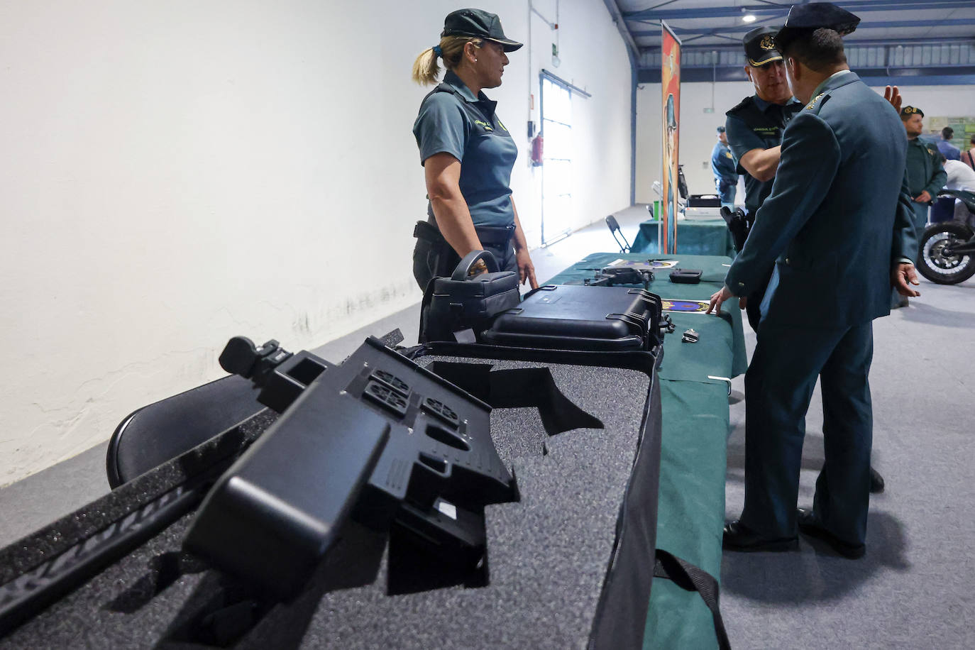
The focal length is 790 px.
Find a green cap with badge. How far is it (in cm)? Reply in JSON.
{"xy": [477, 26], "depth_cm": 252.7}
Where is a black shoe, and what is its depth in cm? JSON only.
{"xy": [753, 540], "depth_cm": 255.5}
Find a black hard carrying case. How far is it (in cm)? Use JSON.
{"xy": [581, 320], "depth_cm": 189.0}
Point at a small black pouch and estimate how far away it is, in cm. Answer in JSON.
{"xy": [466, 299], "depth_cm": 189.3}
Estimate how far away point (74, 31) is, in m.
3.066
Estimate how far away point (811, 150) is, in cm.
215.8
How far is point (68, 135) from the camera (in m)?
3.071
